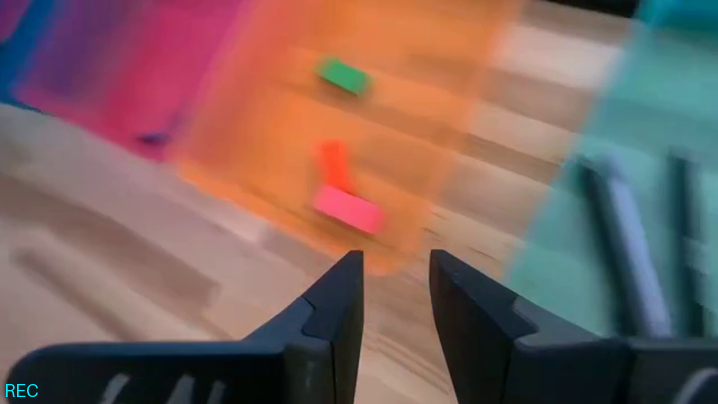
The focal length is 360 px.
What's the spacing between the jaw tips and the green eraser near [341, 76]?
Approx. 241 mm.

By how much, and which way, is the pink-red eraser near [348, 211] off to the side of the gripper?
24 mm to the left.

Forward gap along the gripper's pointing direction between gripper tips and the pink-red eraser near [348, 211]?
Approx. 165 mm.

